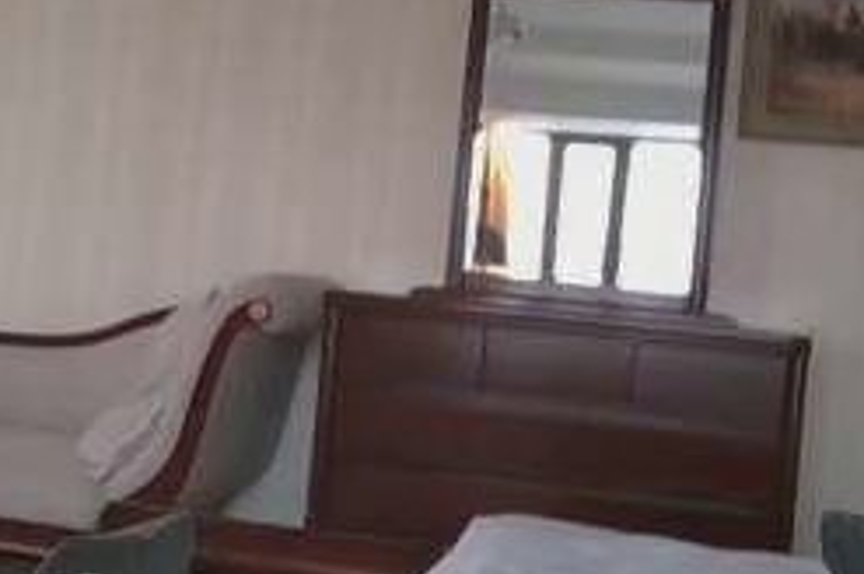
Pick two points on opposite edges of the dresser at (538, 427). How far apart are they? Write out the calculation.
Real size ≈ 109.0 cm
Opposite edges: (320, 409), (797, 450)
Size in the image = √((797 − 320)² + (450 − 409)²) = 479 px
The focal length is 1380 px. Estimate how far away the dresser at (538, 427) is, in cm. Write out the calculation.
Depth = focal length × real size ÷ size in the image = 1380 × 109.0 ÷ 479 = 314.0 cm
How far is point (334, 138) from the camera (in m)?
3.685
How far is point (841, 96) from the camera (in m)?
3.503
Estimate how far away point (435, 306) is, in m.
3.205
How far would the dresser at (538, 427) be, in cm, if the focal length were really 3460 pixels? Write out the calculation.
Depth = focal length × real size ÷ size in the image = 3460 × 109.0 ÷ 479 = 787.3 cm
